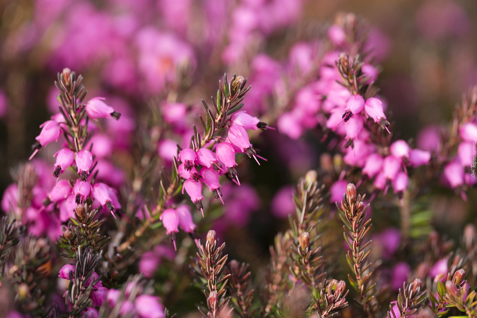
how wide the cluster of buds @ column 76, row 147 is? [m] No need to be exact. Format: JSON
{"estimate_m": 0.02}
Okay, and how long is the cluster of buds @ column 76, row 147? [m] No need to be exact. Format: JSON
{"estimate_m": 0.03}
